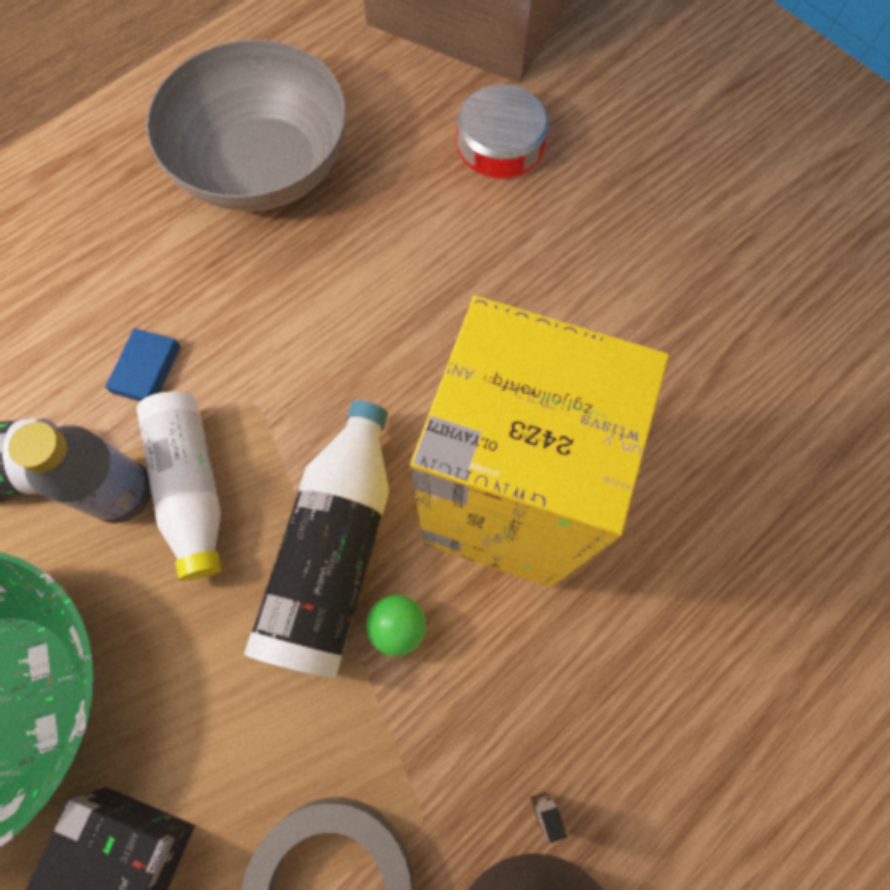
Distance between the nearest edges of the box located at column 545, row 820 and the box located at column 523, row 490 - 14.0 cm
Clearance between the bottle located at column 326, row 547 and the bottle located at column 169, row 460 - 4.2 cm
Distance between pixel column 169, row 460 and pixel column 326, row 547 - 14.3 cm
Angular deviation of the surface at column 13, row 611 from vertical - 39 deg
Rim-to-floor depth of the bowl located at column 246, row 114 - 5.3 cm
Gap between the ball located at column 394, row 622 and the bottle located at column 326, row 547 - 1.0 cm
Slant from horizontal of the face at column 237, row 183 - 0 deg
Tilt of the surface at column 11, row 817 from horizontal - 60 deg
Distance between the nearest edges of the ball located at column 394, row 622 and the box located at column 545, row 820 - 12.7 cm
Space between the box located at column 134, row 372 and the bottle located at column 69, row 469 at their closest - 4.9 cm
